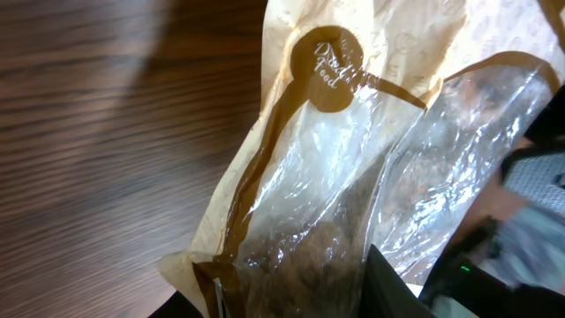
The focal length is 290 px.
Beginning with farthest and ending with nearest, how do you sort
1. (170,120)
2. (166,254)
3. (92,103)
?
(166,254) > (170,120) > (92,103)

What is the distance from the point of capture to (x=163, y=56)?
15.3 centimetres

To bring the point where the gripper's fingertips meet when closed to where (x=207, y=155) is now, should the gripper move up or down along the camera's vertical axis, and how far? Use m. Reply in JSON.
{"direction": "up", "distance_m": 0.037}

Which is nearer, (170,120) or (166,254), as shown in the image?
(170,120)

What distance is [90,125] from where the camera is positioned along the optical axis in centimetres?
14.6

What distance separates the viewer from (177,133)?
0.172 metres

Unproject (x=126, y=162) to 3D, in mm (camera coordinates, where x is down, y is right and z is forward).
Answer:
(2, -89, 162)

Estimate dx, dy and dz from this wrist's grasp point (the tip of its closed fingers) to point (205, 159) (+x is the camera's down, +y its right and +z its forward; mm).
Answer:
(-34, -50, 92)

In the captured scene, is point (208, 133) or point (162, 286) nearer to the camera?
point (208, 133)

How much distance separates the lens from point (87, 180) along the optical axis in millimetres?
154

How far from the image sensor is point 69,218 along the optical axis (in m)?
0.156

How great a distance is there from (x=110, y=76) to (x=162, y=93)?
2.6 cm

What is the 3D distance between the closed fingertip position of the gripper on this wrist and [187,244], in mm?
129

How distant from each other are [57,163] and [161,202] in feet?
0.190

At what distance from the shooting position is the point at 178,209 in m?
0.189

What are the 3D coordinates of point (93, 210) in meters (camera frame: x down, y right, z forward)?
(0.029, -0.108, 0.161)

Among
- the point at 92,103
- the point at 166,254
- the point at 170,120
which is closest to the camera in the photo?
the point at 92,103

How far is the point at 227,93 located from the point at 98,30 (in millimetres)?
72

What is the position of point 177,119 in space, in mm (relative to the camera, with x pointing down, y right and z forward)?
(-23, -63, 169)

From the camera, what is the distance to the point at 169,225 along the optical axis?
0.190m

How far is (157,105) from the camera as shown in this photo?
6.31 inches

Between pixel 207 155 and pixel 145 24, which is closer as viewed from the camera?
pixel 145 24

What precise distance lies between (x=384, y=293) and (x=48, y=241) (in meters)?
0.177

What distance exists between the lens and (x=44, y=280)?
16.0cm

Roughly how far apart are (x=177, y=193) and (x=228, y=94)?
7.1cm

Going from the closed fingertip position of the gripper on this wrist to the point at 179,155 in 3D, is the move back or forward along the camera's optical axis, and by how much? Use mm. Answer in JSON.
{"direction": "forward", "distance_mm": 82}
